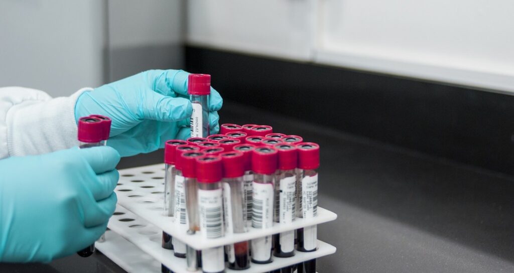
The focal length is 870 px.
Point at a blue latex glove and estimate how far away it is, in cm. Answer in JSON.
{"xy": [146, 110], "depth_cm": 70.3}
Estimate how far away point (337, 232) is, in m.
0.72
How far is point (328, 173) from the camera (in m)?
0.88
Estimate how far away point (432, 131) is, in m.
0.92
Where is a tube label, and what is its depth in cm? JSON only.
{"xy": [286, 212], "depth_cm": 59.3}
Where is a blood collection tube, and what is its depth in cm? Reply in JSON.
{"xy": [87, 141], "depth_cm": 61.3}
